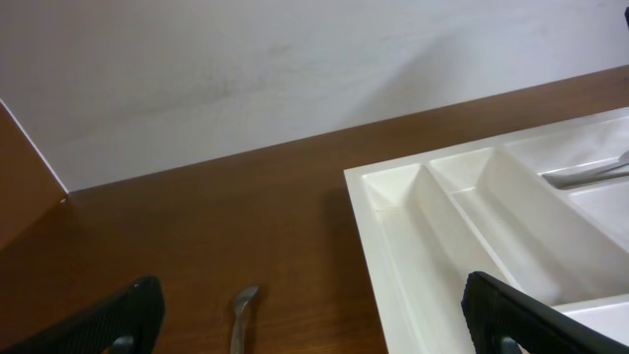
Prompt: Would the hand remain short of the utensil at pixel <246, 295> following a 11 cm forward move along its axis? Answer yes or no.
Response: yes

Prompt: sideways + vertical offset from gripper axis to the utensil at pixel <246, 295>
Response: Move 0.069 m left and 0.172 m down.

